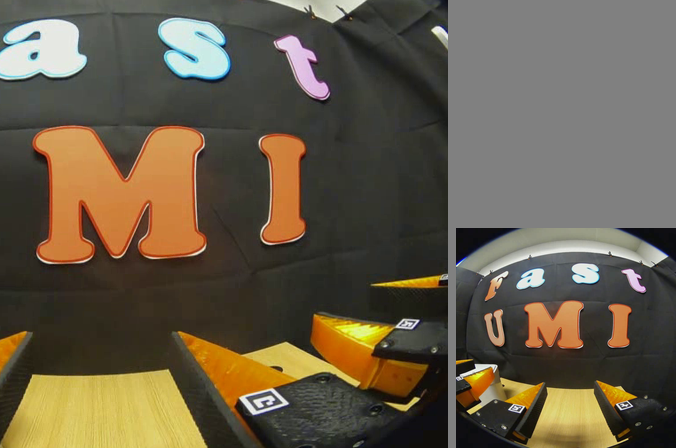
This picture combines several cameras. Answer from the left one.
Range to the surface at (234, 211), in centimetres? 67.2 centimetres
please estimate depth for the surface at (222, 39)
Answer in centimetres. 61.9 centimetres
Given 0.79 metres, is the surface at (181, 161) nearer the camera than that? yes
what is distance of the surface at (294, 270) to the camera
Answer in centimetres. 77.3 centimetres
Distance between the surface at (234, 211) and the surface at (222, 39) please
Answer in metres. 0.508 metres
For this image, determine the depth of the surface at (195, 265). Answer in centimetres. 64.2 centimetres
